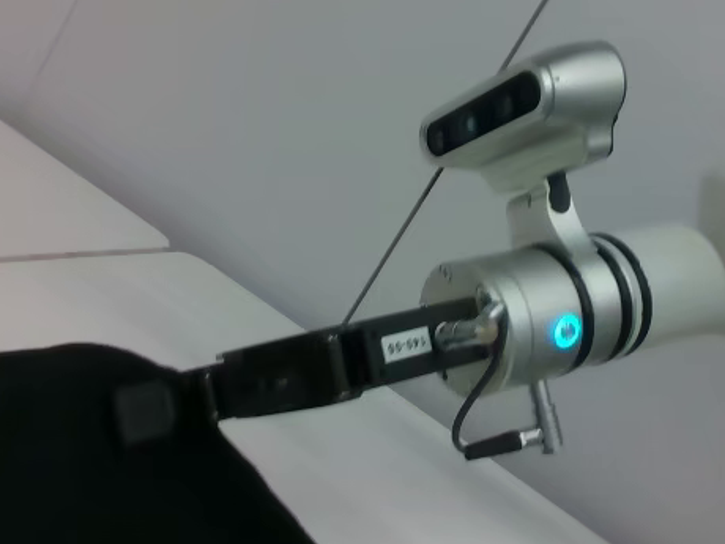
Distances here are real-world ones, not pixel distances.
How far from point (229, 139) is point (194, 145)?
3.5cm

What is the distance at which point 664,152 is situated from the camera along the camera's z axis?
2.622 feet

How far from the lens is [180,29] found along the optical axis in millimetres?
895

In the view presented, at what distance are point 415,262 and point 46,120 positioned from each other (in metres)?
0.39

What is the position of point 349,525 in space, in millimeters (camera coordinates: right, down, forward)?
(-8, 147, 558)

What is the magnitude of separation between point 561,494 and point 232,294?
33.2cm

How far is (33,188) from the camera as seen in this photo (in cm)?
79.0

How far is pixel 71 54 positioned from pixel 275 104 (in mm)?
209

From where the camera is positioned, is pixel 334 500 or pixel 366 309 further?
pixel 366 309

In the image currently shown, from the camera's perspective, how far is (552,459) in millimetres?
832

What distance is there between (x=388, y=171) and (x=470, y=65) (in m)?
0.12

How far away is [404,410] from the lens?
2.651 feet

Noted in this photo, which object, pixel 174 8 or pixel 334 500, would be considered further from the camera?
pixel 174 8

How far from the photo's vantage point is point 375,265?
0.86m

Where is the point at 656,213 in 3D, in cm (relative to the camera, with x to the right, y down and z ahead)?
(24.6, -4.9, 80.5)

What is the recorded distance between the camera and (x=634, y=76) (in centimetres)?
80.0

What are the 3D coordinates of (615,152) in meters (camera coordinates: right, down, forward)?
(0.213, -0.101, 0.809)

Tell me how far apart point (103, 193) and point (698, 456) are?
57.2 centimetres

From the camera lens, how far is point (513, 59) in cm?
82.4

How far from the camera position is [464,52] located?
83.3 centimetres
